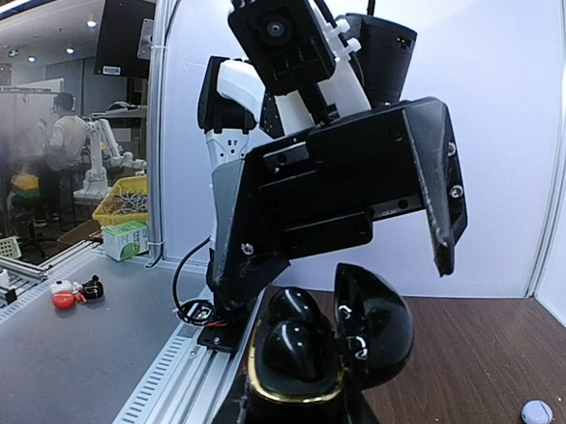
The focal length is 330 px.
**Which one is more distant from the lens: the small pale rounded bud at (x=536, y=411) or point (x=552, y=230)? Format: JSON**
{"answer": "point (x=552, y=230)"}

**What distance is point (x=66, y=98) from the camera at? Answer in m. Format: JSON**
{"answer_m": 2.848}

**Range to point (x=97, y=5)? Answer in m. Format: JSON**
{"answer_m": 2.935}

